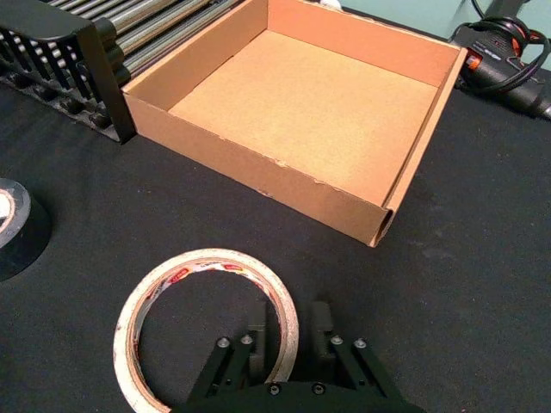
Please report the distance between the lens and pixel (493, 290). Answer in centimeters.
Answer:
19.9 cm
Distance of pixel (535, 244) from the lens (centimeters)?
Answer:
21.8 cm
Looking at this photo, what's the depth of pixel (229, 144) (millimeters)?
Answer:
210 mm
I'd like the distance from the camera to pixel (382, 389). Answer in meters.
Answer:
0.134 m
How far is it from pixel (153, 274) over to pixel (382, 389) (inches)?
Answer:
5.1 in
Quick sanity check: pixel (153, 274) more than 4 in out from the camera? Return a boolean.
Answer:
true
